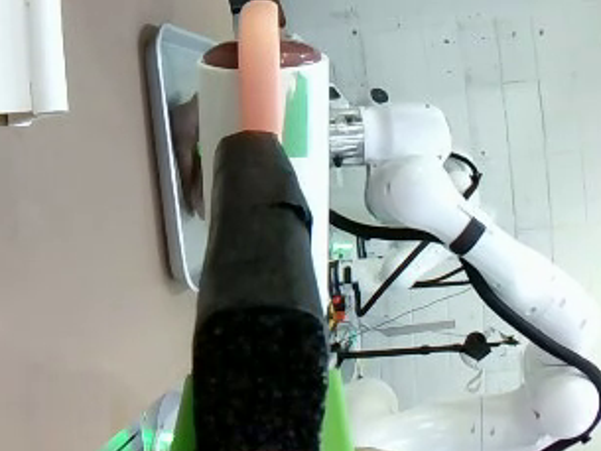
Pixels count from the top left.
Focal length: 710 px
Using depth, how far is the spot at 438,434 from the spot at 290,424? [cm] Return JSON.

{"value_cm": 102.7}

Give me the depth of the spot at 296,355. [cm] Return JSON.

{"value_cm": 9.5}

depth of the spot at 308,412
[cm] Return JSON.

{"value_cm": 9.8}

Depth ordering question: the spot at 170,14 in front of the spot at 404,50 relative to the camera? Return JSON.

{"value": true}

Compare the spot at 438,434 with the spot at 290,424: which one is closer to the camera? Return JSON.

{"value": "spot at 290,424"}

Need depth of the spot at 385,337 from the camera. [cm] Return JSON.

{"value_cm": 322.2}

The spot at 170,14 to the spot at 308,412, how far? [cm] Return JSON.

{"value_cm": 96.0}

